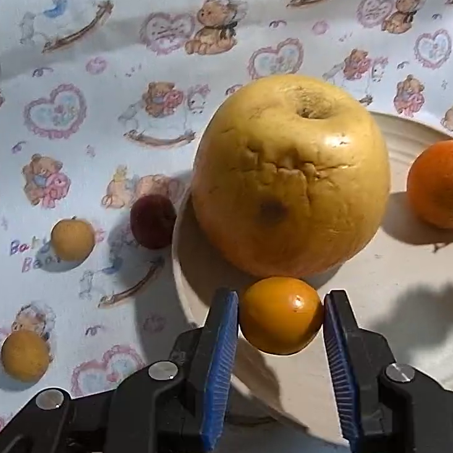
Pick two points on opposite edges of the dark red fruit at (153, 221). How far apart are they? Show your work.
Real size ≈ 2.7 cm
Edges: (153, 194), (153, 249)
Size in pixels = 249 - 194 = 55 px
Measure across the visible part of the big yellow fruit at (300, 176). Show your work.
Real size ≈ 7.9 cm
Edges: (193, 176), (389, 176)
Size in pixels = 389 - 193 = 196 px
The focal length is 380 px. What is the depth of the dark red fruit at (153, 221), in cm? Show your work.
Depth = focal length × real size / size in pixels = 380 × 2.7 / 55 = 18.7 cm
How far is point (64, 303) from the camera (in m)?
0.16
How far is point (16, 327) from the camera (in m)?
0.15
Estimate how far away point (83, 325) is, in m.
0.16
